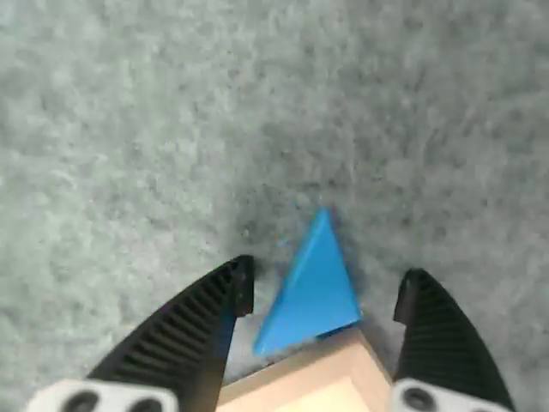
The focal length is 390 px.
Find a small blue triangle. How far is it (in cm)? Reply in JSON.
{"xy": [310, 287], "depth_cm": 12.6}
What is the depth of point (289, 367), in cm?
13.5
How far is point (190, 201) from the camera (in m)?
0.127
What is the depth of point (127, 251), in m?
0.134
